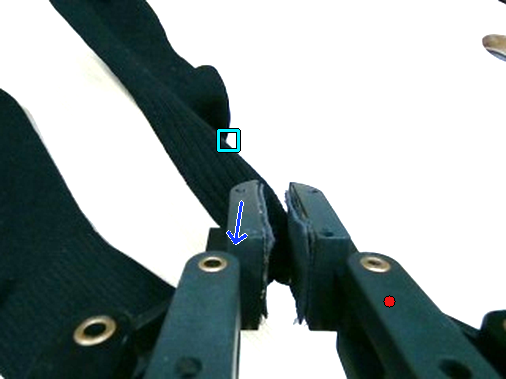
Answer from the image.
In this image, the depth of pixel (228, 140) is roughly 23.8 cm.
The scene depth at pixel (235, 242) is 7.7 cm.
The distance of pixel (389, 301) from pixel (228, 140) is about 18.9 cm.
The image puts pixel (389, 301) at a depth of 6.1 cm.
